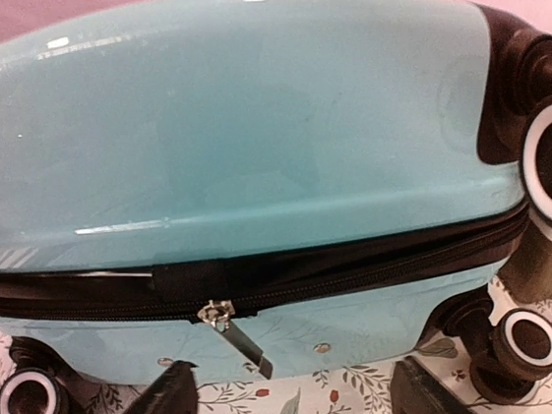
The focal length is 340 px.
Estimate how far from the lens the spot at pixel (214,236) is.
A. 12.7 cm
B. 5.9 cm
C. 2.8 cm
A. 12.7 cm
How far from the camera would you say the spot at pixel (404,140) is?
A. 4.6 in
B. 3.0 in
A. 4.6 in
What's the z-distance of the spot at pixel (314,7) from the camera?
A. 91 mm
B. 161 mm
A. 91 mm
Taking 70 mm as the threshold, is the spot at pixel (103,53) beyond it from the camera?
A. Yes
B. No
A. Yes
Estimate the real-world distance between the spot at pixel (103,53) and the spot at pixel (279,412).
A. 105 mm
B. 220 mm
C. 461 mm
B. 220 mm
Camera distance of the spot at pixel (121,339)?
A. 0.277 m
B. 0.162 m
B. 0.162 m
